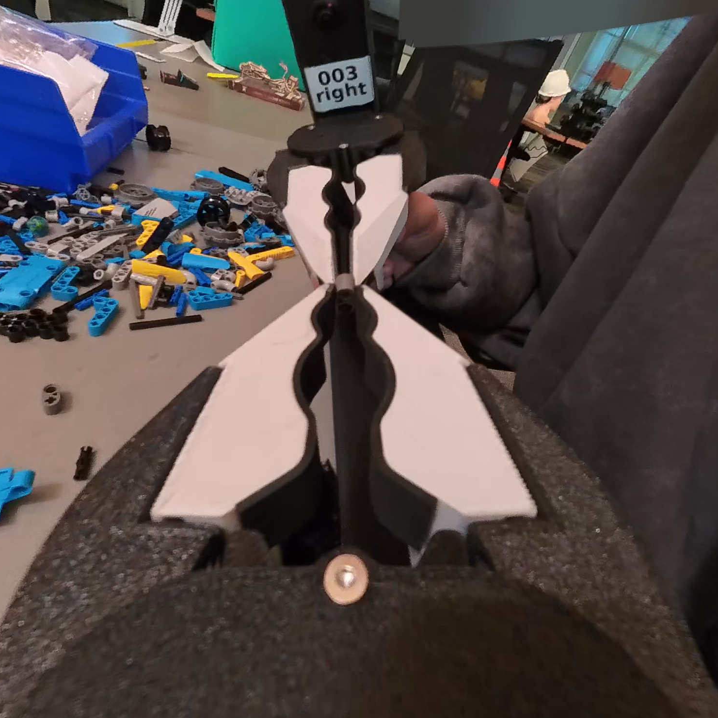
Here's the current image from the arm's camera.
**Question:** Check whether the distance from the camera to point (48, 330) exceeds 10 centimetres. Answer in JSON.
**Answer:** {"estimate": true}

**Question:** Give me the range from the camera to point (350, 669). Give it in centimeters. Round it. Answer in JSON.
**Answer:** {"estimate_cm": 5}

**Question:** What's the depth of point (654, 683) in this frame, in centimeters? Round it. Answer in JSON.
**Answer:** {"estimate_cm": 5}

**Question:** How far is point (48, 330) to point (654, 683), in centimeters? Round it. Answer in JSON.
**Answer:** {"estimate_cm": 29}

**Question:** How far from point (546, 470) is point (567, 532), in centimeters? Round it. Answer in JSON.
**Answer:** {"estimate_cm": 1}

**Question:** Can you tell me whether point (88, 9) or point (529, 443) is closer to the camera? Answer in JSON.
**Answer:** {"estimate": "point (529, 443)"}

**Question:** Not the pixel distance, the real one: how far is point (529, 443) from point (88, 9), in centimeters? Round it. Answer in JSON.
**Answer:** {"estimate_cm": 661}

